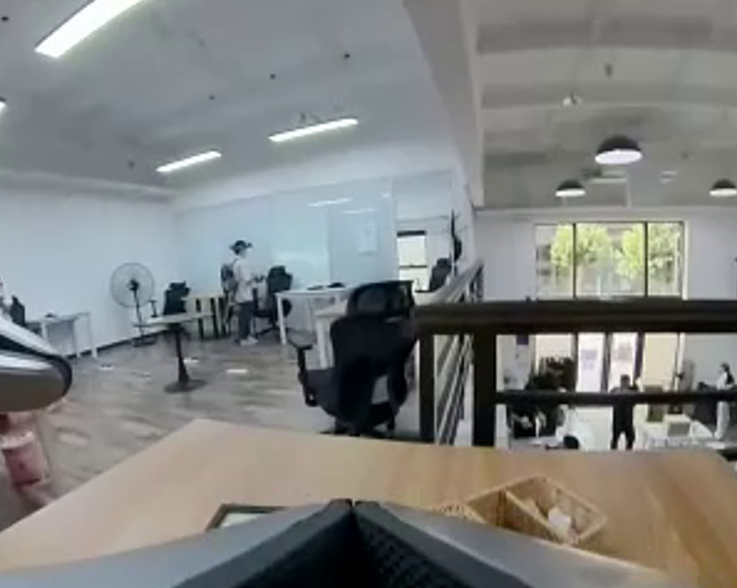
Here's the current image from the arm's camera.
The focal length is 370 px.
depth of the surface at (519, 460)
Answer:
Approximately 658 millimeters.
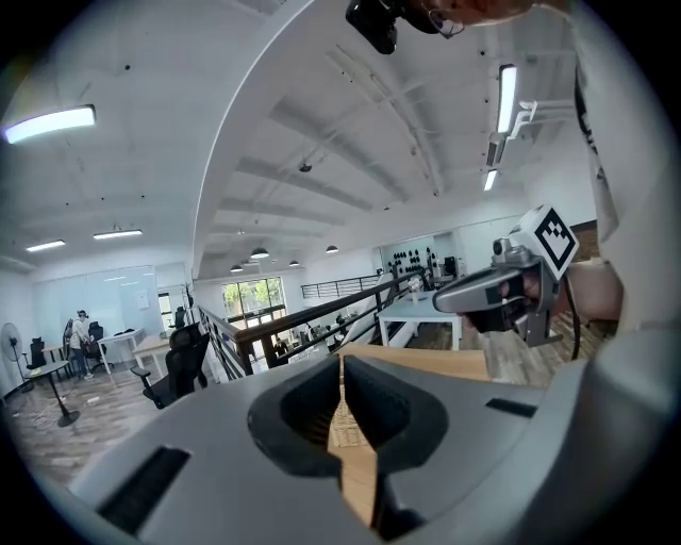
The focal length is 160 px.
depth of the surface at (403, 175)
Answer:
Approximately 3900 millimeters.
